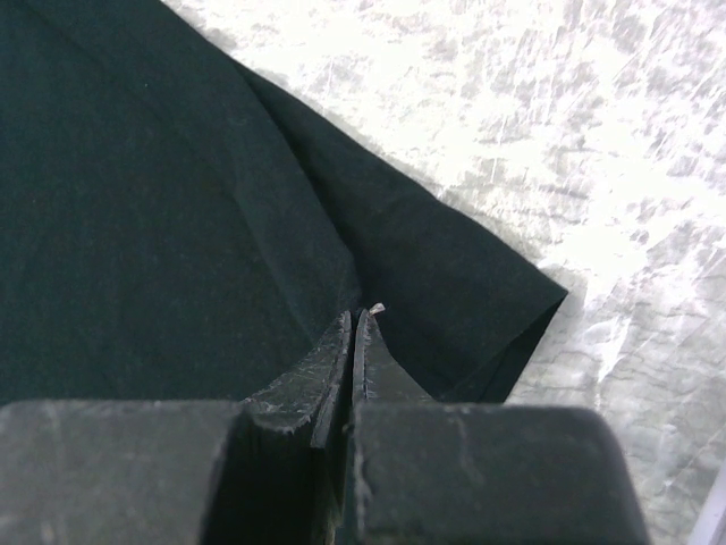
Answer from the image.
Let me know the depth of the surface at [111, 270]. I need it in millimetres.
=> 277
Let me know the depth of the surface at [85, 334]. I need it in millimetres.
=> 279
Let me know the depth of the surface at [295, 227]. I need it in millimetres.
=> 246
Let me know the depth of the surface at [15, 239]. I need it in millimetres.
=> 299
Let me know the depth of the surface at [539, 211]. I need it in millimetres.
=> 220
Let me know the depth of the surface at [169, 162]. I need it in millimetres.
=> 272
